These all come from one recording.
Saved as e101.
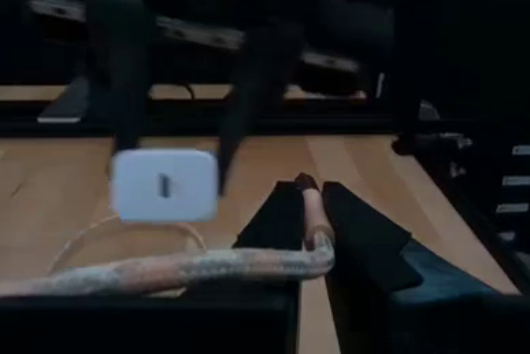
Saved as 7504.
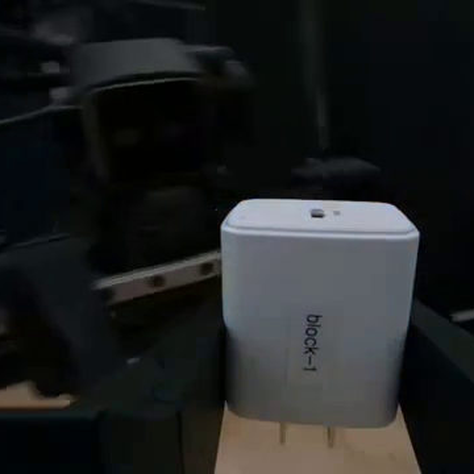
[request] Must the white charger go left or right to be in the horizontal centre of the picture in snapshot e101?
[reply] Right.
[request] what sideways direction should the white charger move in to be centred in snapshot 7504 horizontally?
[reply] Left.
